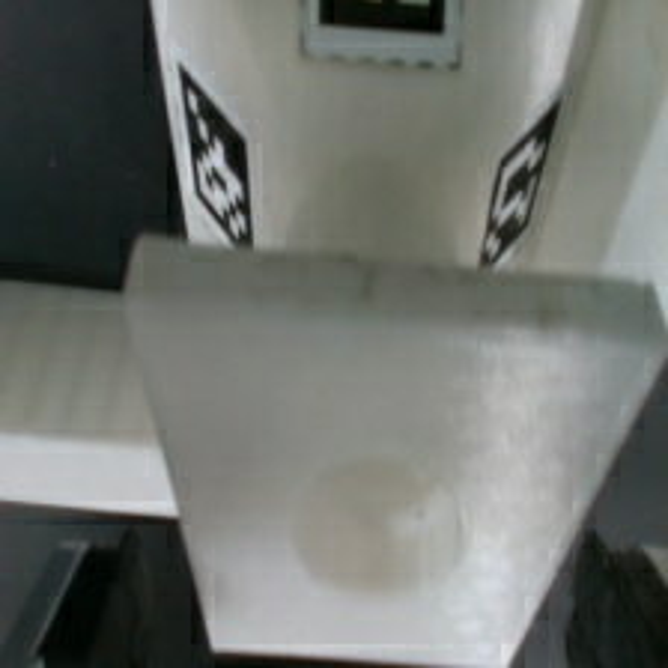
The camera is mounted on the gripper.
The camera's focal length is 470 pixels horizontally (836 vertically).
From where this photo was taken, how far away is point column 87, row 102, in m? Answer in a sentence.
Relative to the camera, point column 87, row 102 sits at a depth of 0.113 m.

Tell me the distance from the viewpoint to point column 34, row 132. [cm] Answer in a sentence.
From the viewpoint of this photo, point column 34, row 132 is 11.7 cm away.

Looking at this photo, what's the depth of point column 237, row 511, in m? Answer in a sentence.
Seen from the camera, point column 237, row 511 lies at a depth of 0.067 m.

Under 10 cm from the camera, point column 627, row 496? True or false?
false

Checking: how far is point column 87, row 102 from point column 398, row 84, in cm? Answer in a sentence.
Point column 87, row 102 and point column 398, row 84 sit about 8.2 cm from each other.

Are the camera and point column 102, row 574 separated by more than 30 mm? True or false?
true

